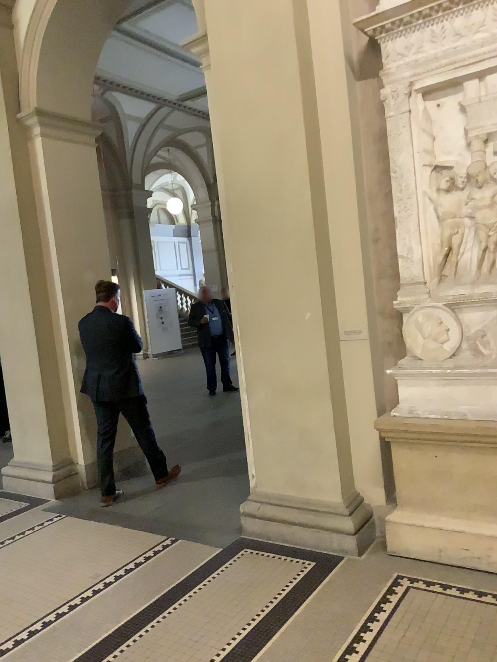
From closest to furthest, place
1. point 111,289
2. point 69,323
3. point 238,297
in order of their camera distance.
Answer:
point 238,297 → point 111,289 → point 69,323

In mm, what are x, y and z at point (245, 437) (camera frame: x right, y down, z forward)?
(-23, 693, 3539)

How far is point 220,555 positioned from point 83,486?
195cm

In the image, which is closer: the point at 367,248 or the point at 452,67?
the point at 452,67

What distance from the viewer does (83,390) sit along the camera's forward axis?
14.7ft

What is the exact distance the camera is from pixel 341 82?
313 centimetres

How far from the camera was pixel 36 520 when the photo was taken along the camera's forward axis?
409cm

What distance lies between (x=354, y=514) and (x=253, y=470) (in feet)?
2.29

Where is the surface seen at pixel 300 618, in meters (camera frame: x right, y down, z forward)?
(0.23, 1.32, 2.53)

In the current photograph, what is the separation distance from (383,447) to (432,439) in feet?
1.33

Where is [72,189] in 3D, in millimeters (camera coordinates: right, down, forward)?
(-1563, -1240, 4871)

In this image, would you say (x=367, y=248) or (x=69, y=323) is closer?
(x=367, y=248)

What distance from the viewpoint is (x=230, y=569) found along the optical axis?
10.1 feet

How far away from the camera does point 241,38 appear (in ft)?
10.6

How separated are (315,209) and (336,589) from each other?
204 cm

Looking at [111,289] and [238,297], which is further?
[111,289]

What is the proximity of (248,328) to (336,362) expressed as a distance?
0.58 m

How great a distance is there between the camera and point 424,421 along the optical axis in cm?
293

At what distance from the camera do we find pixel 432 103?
2871mm

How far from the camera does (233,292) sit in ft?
11.4

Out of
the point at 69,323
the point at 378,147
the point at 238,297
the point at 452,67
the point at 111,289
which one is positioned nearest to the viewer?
the point at 452,67

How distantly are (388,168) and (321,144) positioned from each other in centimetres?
41

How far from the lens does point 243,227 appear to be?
340 centimetres
